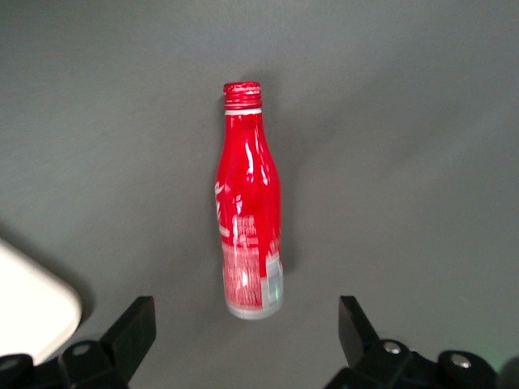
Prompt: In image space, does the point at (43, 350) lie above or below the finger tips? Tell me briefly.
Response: In the picture, the point at (43, 350) is below the finger tips.

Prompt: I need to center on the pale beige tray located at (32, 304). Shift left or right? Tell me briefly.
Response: Hmm, left.

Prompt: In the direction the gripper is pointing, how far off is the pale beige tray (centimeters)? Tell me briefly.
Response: 10.0 cm more.

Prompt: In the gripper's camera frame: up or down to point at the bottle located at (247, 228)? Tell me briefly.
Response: Go up.

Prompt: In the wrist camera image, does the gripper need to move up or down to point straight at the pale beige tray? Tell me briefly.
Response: Nudge it down.

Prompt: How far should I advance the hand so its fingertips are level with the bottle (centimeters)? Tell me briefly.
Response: 7.5 cm in the pointing direction.

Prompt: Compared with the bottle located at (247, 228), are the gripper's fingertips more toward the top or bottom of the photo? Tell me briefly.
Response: The gripper's fingertips are closer to the bottom edge than the bottle located at (247, 228).

